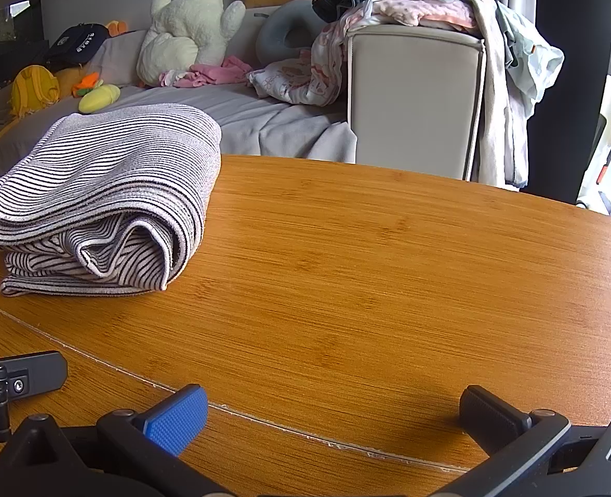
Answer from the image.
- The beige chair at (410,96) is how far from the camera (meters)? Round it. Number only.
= 0.65
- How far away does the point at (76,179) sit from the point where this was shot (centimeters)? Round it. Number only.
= 22
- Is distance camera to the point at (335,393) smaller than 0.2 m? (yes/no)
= Yes.
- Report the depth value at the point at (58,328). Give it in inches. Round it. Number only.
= 8
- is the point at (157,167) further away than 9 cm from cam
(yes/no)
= Yes.
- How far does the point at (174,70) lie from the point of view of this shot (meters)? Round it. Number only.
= 1.31
